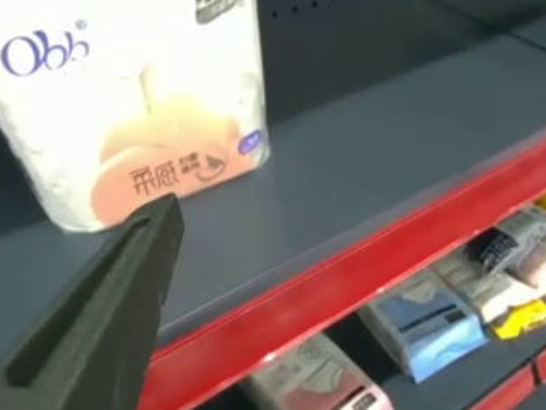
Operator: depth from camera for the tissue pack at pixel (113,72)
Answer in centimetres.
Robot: roughly 33.3 cm
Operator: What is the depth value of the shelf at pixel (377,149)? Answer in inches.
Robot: roughly 16.4 in
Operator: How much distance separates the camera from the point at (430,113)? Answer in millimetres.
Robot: roughly 445 mm
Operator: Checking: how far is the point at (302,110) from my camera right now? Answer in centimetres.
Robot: roughly 46.9 cm
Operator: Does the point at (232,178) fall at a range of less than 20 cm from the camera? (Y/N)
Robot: N
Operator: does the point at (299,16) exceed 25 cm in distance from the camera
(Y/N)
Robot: Y
